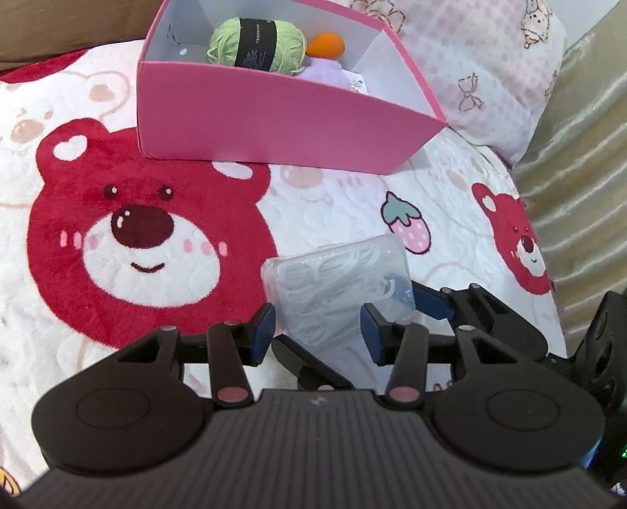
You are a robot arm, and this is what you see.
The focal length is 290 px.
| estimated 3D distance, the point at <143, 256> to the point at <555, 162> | 102.7 cm |
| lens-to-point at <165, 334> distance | 8.4 cm |
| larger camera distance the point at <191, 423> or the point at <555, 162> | The point at <555, 162> |
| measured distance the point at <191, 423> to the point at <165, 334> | 4.4 cm |
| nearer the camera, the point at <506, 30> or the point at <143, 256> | The point at <143, 256> |
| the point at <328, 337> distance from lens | 15.4 cm |
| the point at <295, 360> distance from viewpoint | 12.7 cm |
